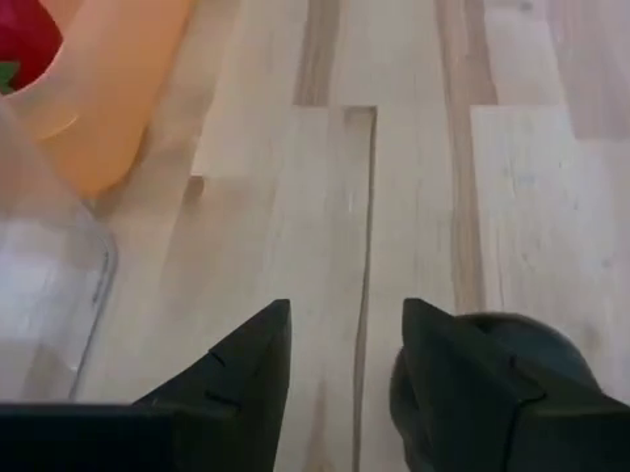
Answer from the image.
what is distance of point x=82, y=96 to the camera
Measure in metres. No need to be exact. about 0.17 metres
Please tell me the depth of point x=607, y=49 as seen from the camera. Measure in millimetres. about 212 millimetres
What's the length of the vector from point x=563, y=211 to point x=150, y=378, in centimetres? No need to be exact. about 18 centimetres
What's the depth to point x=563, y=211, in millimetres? about 172 millimetres
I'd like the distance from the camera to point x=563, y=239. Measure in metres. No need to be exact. about 0.17 metres
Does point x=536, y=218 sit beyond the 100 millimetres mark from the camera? yes
